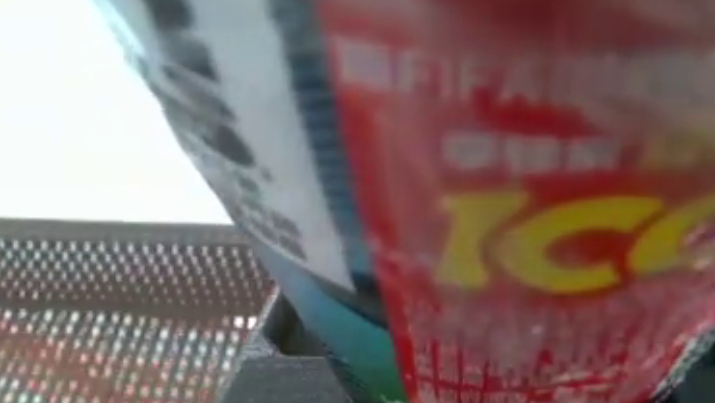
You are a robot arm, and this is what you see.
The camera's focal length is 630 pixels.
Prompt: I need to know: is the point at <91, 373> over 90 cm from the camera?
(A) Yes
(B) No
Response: B

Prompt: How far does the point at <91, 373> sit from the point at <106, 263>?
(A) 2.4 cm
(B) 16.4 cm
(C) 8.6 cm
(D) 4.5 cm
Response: C

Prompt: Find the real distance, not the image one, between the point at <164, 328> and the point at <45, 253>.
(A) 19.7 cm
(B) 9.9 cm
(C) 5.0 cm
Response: B

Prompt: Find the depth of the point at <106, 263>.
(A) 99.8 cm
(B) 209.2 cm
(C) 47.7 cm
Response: C

